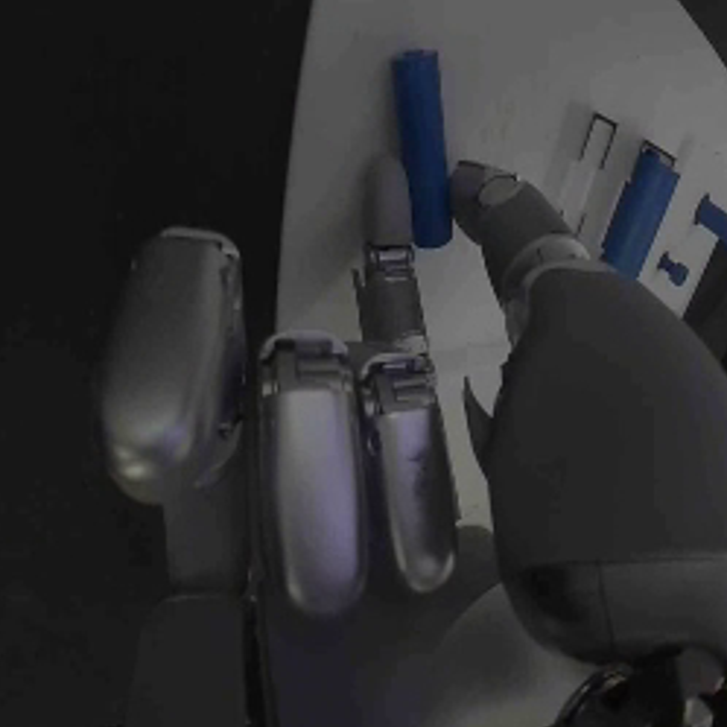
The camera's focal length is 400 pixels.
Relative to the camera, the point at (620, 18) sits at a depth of 4.7 in.
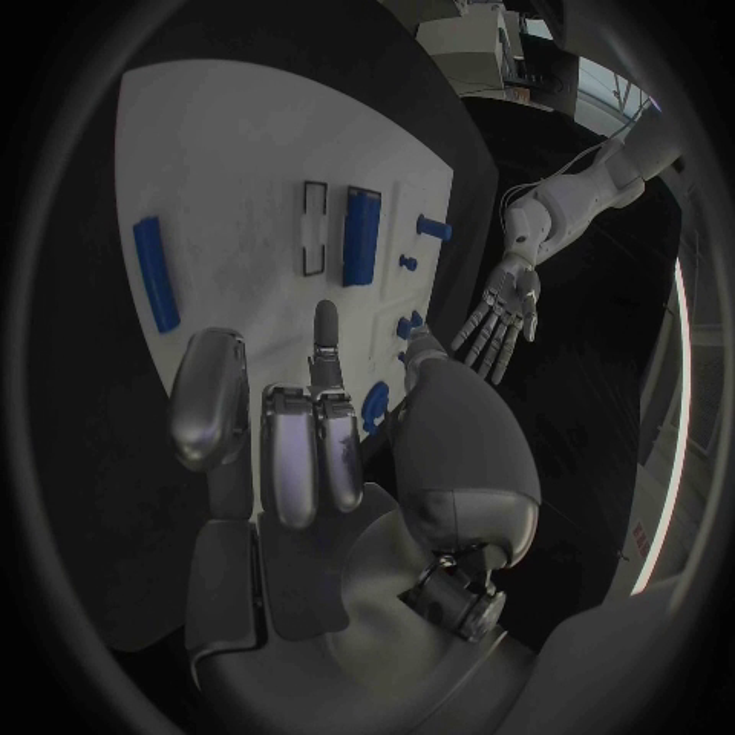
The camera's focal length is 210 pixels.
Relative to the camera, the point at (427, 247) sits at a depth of 11.0 in.
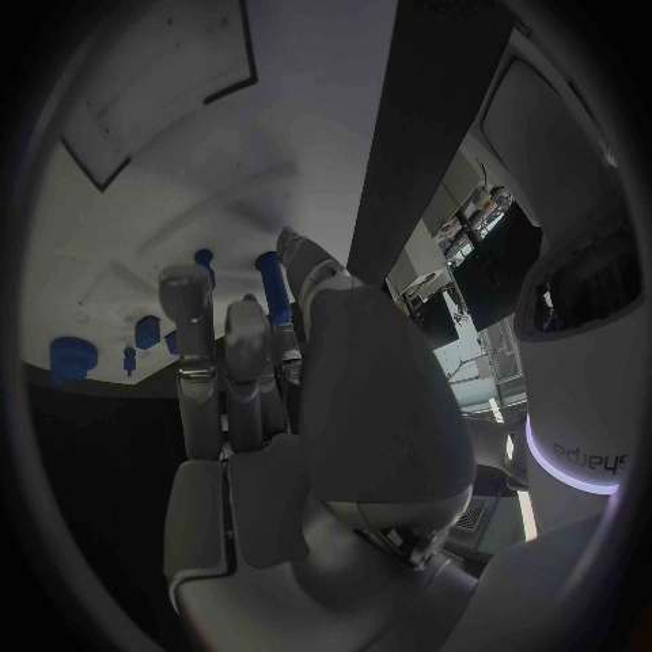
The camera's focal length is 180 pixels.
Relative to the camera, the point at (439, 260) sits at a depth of 57.2 in.
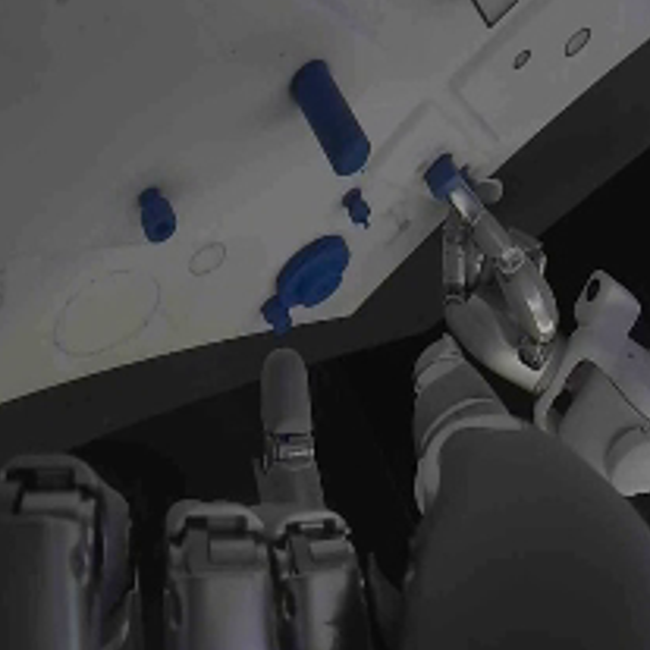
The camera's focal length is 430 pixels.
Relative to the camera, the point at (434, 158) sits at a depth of 11.4 in.
